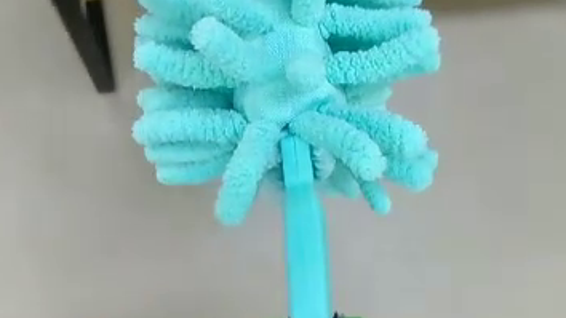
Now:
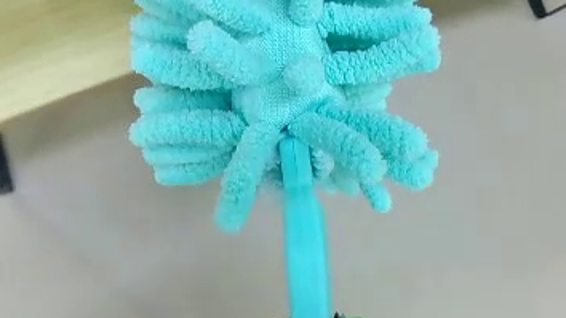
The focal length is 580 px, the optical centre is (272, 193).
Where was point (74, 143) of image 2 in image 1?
hidden
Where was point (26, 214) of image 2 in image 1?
[117, 118]
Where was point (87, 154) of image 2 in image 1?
hidden
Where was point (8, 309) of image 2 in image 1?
[83, 207]
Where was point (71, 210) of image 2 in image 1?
hidden
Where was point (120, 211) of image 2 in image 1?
hidden
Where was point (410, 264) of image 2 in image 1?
[466, 216]
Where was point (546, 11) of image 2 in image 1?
out of view
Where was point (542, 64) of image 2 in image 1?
out of view
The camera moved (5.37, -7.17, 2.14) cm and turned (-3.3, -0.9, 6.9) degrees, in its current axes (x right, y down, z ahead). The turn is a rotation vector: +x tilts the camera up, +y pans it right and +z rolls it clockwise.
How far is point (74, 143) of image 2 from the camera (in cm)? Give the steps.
Same point in image 1: hidden, so can't triangulate
Depth by eye ≈ 35.0 cm
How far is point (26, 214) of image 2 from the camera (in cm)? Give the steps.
Same point in image 1: (117, 118)
Lens distortion: too large to triangulate
Depth by eye ≈ 34.5 cm
